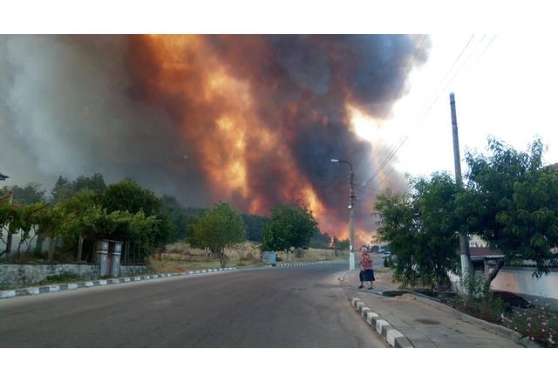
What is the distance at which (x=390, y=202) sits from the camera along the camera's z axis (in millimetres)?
14758

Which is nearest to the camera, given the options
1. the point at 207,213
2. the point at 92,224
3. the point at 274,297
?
the point at 274,297

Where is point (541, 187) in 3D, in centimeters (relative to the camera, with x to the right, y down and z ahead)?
(542, -9, 815)

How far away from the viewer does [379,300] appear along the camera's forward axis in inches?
500

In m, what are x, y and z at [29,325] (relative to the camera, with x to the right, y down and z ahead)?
(-4.68, 2.52, 7.41)

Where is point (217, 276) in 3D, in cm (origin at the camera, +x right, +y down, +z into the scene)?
(-363, 504, 2334)

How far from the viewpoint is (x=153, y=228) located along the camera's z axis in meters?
27.9

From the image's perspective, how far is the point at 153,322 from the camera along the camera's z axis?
309 inches

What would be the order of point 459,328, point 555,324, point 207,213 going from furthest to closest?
point 207,213 > point 459,328 > point 555,324

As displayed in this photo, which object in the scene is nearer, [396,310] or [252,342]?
[252,342]

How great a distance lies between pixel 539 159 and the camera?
356 inches

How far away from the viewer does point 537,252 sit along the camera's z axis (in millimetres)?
8594

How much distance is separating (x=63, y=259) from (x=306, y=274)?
50.4ft

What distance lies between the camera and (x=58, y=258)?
1806cm

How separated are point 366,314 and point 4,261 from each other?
42.8 feet

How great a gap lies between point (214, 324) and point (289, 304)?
3.89 metres

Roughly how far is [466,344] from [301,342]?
8.57ft

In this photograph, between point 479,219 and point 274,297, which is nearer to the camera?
point 479,219

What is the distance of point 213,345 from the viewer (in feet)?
20.0

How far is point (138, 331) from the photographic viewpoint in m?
6.92

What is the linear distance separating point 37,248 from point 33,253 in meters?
0.27

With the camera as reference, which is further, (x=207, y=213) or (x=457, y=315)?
(x=207, y=213)

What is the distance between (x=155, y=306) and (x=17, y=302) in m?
4.30
